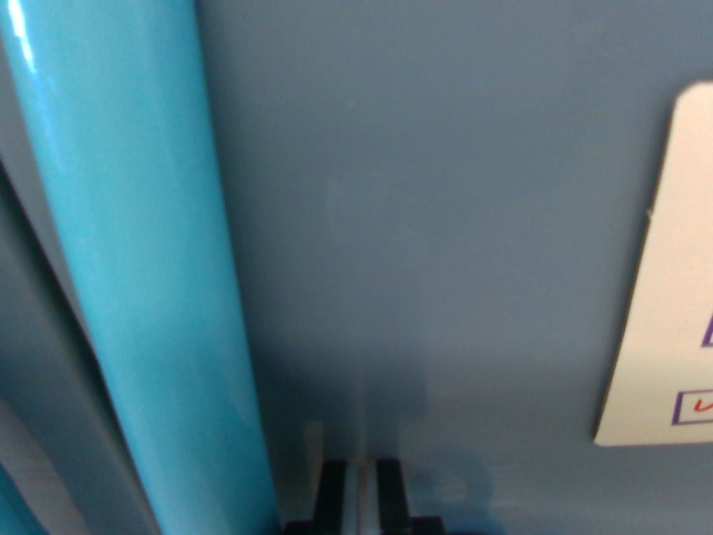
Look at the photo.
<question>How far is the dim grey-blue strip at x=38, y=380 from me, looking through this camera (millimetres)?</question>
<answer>Close to 137 millimetres.</answer>
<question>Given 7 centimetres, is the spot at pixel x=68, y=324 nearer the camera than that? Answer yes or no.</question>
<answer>no</answer>
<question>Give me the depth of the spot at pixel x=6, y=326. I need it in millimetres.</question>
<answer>Maybe 129 millimetres.</answer>
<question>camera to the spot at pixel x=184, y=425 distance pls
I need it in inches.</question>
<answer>The camera is 4.6 inches from the spot at pixel x=184, y=425.</answer>
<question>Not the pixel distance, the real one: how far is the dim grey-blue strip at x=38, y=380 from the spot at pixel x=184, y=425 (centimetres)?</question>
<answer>Best guess: 3.9 centimetres.</answer>
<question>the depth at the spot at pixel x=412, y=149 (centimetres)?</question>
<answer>11.2 centimetres, roughly.</answer>
